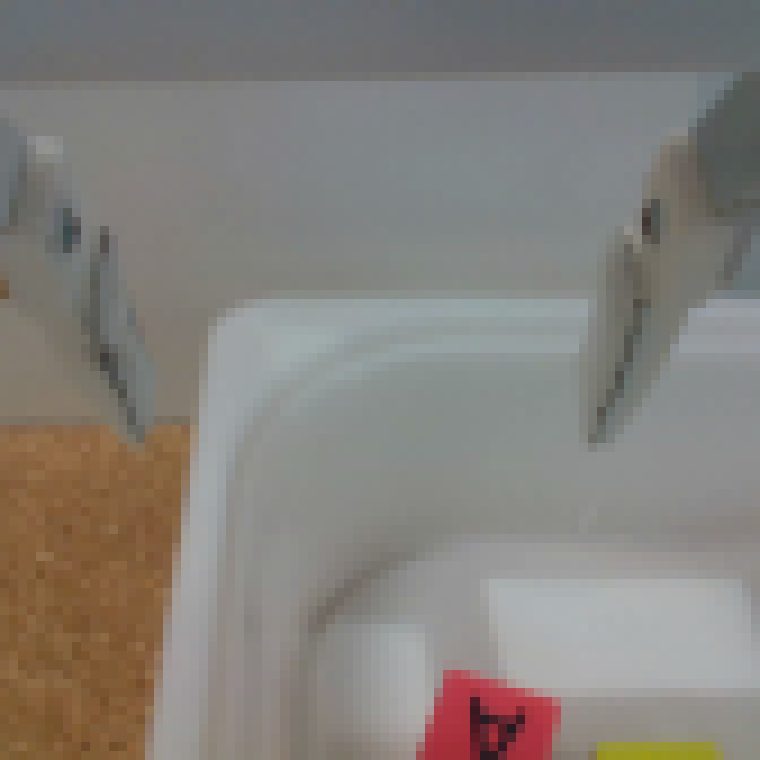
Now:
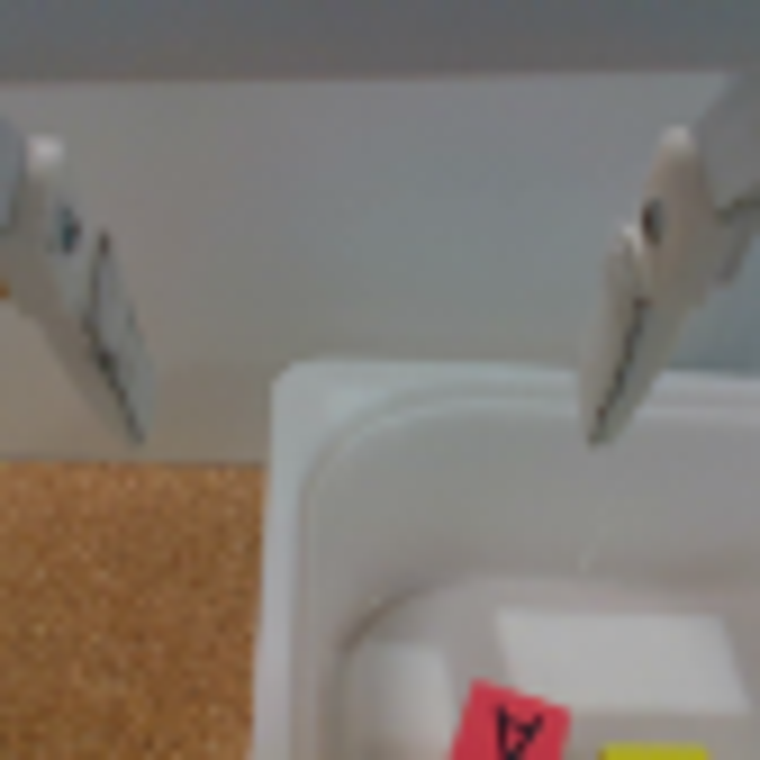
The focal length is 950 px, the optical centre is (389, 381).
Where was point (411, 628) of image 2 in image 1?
[388, 601]
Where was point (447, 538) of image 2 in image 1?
[427, 497]
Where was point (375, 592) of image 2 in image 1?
[347, 561]
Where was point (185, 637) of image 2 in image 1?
[134, 621]
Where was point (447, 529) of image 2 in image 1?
[426, 487]
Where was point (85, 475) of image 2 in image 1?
[34, 441]
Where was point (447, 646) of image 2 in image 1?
[429, 620]
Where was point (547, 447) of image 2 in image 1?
[534, 391]
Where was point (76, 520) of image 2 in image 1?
[21, 492]
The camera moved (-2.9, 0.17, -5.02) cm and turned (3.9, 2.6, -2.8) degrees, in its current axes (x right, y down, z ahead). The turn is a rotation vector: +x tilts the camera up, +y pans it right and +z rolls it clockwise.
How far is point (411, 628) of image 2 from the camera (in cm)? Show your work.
Match in image 1: (388, 601)
Lens distortion: small
With the camera's turn undone = (388, 601) rotated by (-3.9, -2.6, 2.8) degrees = (332, 669)
Disparity in x = 332 - 411 = -79 px
Pixels from centre = 332 - 389 = -57 px
Depth = (focal length × move right - pixels from centre × move ahead) / disparity = (950 × (-2.9) - (-57) × (-5.02)) / (-79) = (-2755 - 286.14) / (-79) = -3041.14 / (-79) = 38.5 cm
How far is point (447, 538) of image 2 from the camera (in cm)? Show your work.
Match in image 1: (427, 497)
Lens distortion: small
With the camera's turn undone = (427, 497) rotated by (-3.9, -2.6, 2.8) degrees = (377, 564)
Disparity in x = 377 - 447 = -70 px
Pixels from centre = 377 - 389 = -12 px
Depth = (focal length × move right - pixels from centre × move ahead) / disparity = (950 × (-2.9) - (-12) × (-5.02)) / (-70) = (-2755 - 60.24) / (-70) = -2815.24 / (-70) = 40.2 cm
